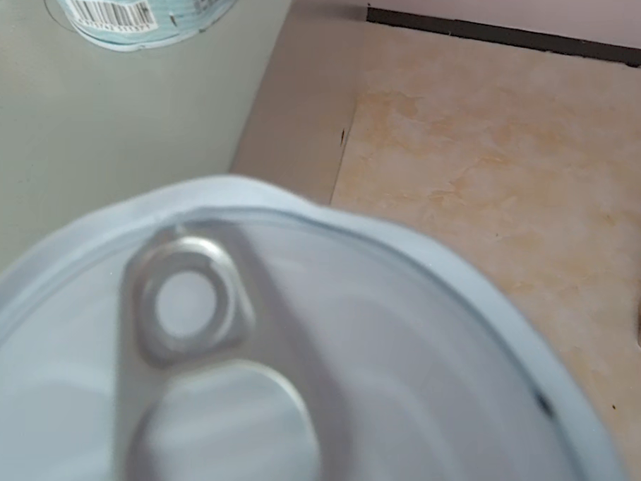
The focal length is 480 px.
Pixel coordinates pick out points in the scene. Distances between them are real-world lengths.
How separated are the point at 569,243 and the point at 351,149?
0.215m

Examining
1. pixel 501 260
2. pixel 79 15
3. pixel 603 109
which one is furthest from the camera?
pixel 603 109

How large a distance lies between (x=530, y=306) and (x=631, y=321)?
7.8 cm

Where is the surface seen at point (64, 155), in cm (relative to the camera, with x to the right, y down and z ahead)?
(-8.0, -2.4, 13.5)

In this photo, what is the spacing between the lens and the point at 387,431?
0.115m

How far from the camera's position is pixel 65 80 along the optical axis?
14.4cm

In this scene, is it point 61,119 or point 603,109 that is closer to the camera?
point 61,119

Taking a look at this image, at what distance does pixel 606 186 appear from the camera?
1.690 ft

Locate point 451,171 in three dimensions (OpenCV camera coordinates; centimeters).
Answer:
(12.9, -7.0, 51.8)

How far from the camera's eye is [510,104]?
0.542m

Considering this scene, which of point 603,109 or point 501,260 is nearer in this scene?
point 501,260

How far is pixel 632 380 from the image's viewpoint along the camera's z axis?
1.528 ft

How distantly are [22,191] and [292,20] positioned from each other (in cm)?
10.4

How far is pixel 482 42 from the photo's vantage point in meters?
0.570

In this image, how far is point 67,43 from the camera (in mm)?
148

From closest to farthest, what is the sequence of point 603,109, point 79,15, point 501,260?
point 79,15
point 501,260
point 603,109

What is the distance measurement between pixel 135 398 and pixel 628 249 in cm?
50.2

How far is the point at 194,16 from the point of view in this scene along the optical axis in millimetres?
140

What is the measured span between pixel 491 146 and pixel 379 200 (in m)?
0.130

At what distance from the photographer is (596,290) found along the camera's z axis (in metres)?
0.487

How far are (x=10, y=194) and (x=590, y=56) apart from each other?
619mm

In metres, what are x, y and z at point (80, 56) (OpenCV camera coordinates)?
(-0.084, -0.059, 0.147)
